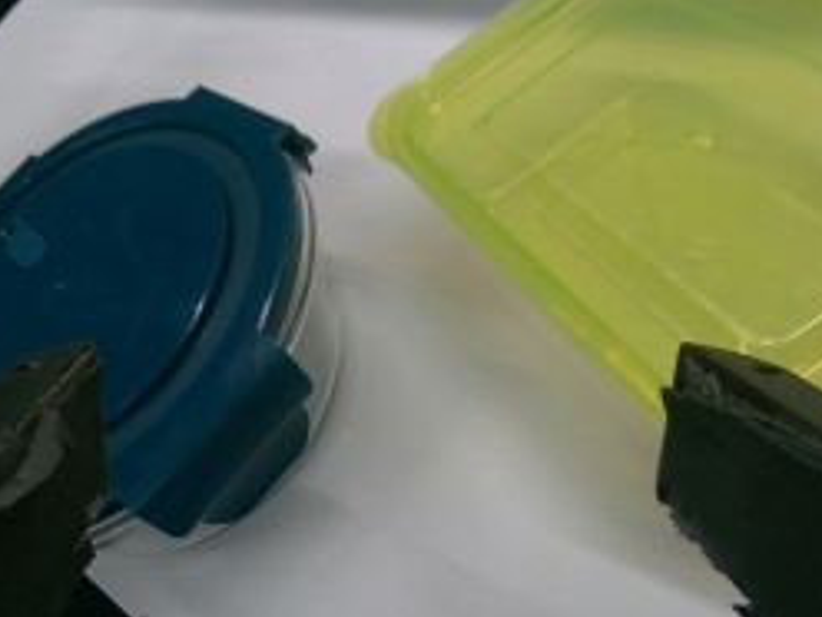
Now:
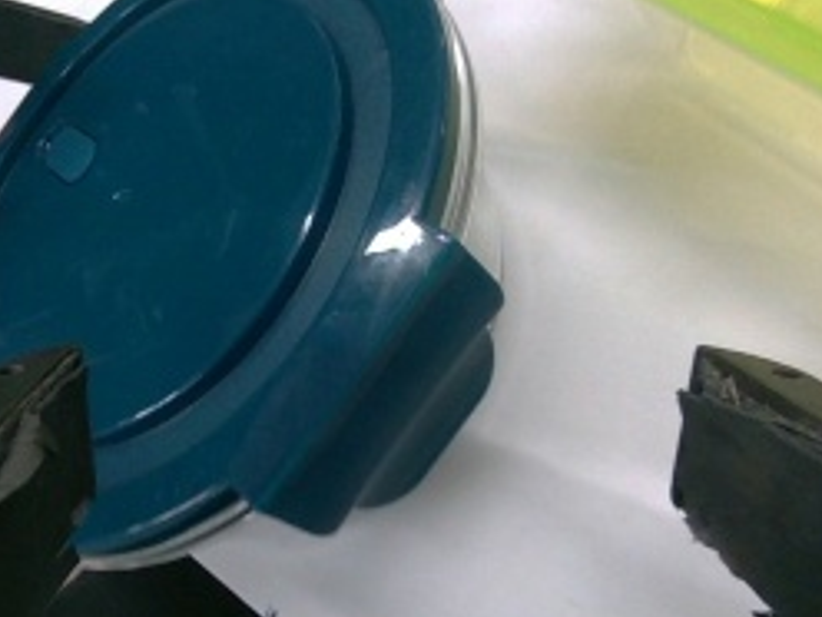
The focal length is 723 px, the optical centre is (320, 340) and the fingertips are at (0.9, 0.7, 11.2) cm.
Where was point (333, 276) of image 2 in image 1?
[210, 352]
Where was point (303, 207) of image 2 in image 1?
[192, 306]
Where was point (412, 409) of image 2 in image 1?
[244, 452]
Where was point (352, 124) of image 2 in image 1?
[233, 253]
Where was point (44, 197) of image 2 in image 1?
[1, 277]
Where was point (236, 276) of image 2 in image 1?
[140, 350]
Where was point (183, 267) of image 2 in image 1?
[103, 338]
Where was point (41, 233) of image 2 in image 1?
out of view
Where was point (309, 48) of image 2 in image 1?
[210, 197]
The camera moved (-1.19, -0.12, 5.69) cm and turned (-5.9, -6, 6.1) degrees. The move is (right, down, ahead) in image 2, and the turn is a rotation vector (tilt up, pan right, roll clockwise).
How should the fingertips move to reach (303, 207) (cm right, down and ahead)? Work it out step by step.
Match in image 1: (192, 306)
Lens distortion: small
Without the rotation = (192, 306) rotated by (5.9, 6, -6.1) degrees = (261, 242)
Disparity in x = 261 − 303 = -42 px
Pixels from centre = 261 − 320 = -59 px
Depth = (focal length × move right − pixels from centre × move ahead) ÷ disparity = (723 × (-1.19) − (-59) × 5.69) ÷ (-42) = (-860.37 − (-335.71)) ÷ (-42) = -524.66 ÷ (-42) = 12.5 cm
Right of the camera = (x − centre x) × depth ÷ focal length = (303 − 320) × 12.5 ÷ 723 = -0.3 cm
Down from the camera = (y − centre y) × depth ÷ focal length = (207 − 340) × 12.5 ÷ 723 = -2.3 cm
From the fingertips = (right, down, depth) − fingertips = (-0.3, -2.3, 12.5) − (0.9, 0.7, 11.2) = (-1.2, -3.0, 1.3) cm
Would the fingertips close on that exact spot? no
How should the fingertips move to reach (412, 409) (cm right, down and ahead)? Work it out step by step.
Match in image 1: (244, 452)
Lens distortion: small
Without the rotation = (244, 452) rotated by (5.9, 6, -6.1) degrees = (329, 380)
Disparity in x = 329 − 412 = -83 px
Pixels from centre = 329 − 320 = 9 px
Depth = (focal length × move right − pixels from centre × move ahead) ÷ disparity = (723 × (-1.19) − 9 × 5.69) ÷ (-83) = (-860.37 − 51.21) ÷ (-83) = -911.58 ÷ (-83) = 11.0 cm
Right of the camera = (x − centre x) × depth ÷ focal length = (412 − 320) × 11.0 ÷ 723 = 1.4 cm
Down from the camera = (y − centre y) × depth ÷ focal length = (409 − 340) × 11.0 ÷ 723 = 1.0 cm
From the fingertips = (right, down, depth) − fingertips = (1.4, 1.0, 11.0) − (0.9, 0.7, 11.2) = (0.5, 0.3, -0.2) cm
Would the fingertips close on that exact spot? yes
